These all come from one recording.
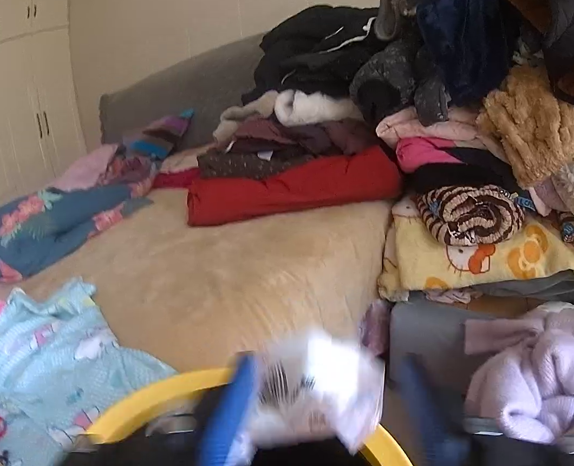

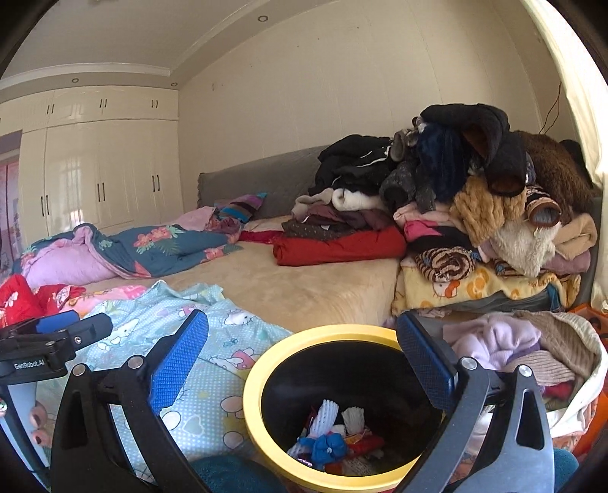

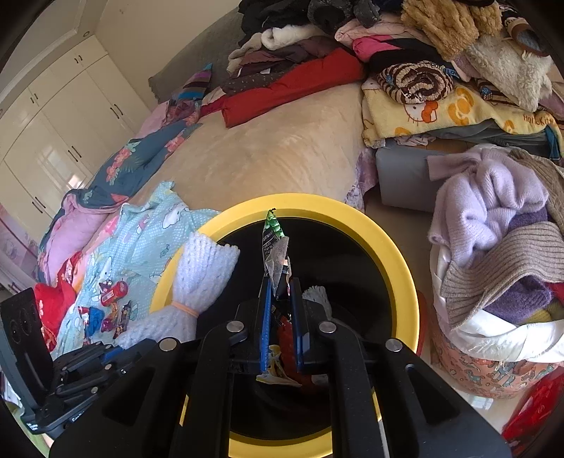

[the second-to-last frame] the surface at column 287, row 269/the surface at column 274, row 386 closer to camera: surface at column 274, row 386
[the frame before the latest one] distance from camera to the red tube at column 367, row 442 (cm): 31
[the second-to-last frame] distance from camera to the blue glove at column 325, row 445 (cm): 28
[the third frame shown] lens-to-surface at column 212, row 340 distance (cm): 7
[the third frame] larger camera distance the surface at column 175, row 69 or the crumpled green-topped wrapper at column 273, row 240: surface at column 175, row 69
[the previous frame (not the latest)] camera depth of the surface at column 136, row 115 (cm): 212
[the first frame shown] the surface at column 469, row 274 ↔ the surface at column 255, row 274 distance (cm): 40
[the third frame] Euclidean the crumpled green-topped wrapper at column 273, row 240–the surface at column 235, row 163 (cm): 37
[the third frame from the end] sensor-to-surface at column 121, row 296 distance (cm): 54
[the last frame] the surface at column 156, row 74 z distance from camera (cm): 151
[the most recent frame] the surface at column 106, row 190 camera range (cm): 84
